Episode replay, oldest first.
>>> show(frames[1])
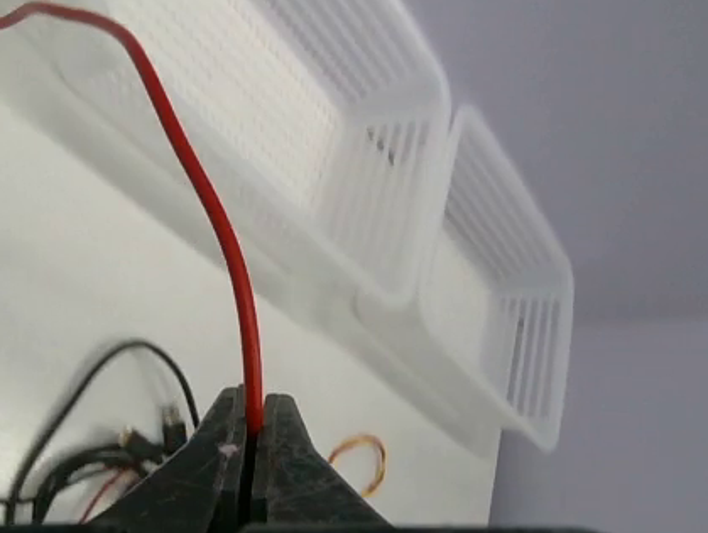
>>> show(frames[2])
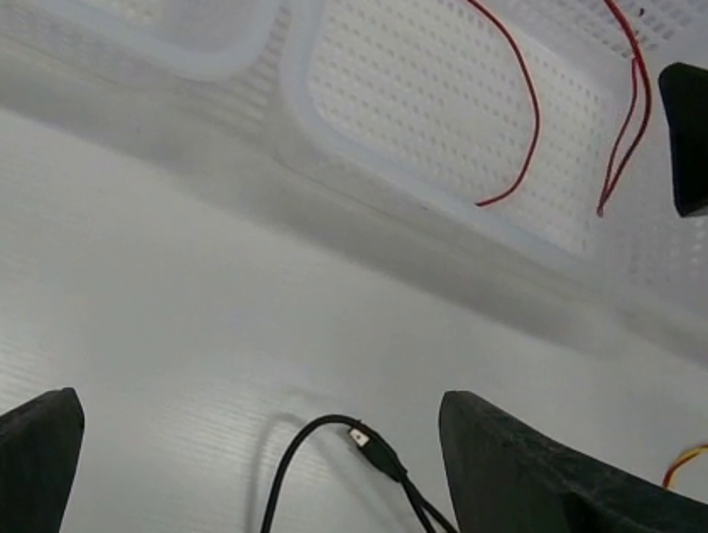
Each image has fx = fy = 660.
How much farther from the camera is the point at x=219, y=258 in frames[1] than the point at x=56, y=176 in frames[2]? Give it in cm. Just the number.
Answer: 18.2
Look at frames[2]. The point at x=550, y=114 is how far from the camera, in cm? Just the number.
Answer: 54.4
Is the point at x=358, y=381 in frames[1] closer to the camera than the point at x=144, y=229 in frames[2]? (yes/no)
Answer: no
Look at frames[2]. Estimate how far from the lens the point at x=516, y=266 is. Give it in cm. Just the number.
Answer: 50.2
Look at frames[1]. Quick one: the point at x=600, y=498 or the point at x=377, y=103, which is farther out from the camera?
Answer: point at x=600, y=498
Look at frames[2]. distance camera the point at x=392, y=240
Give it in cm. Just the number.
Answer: 45.0
